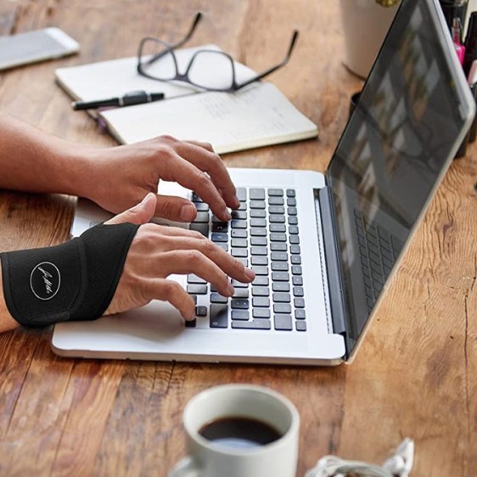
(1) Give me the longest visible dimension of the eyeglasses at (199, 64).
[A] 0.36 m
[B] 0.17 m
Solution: B
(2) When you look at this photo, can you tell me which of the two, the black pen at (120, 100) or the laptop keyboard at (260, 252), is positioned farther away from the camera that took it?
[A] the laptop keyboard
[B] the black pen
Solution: B
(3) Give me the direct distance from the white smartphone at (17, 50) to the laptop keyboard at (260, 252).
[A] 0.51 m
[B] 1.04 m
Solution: A
